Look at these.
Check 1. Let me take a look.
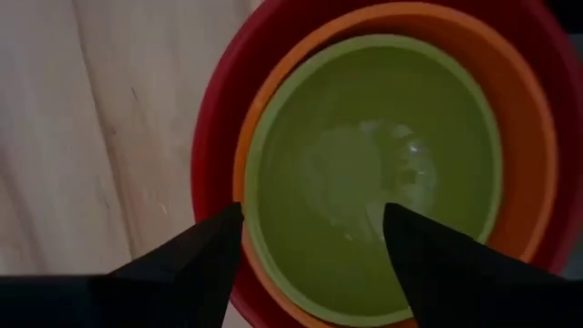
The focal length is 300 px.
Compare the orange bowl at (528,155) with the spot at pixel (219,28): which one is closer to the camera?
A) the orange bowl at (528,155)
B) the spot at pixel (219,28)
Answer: A
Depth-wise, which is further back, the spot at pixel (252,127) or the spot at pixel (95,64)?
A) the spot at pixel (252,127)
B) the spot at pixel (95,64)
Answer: B
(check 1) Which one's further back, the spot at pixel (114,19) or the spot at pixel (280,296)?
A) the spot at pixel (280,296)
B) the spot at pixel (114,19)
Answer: B
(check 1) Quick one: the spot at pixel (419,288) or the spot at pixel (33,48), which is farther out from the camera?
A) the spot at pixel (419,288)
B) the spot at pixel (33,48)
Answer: B
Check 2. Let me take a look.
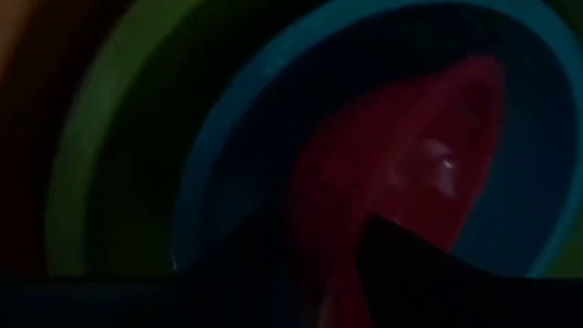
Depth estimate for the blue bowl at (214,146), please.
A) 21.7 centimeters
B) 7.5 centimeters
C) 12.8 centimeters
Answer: B
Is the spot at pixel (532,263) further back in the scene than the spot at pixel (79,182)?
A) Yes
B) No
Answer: A
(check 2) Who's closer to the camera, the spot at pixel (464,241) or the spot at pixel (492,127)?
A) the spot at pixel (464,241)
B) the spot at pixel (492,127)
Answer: B
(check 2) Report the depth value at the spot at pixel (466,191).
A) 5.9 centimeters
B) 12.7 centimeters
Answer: B
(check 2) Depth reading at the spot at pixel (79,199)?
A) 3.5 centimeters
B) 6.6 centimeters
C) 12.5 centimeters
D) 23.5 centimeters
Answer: B
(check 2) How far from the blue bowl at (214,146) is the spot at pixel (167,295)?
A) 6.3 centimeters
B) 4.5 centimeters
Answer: B
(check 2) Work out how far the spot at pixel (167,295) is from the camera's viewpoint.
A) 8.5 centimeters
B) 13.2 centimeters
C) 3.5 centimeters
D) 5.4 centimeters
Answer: C
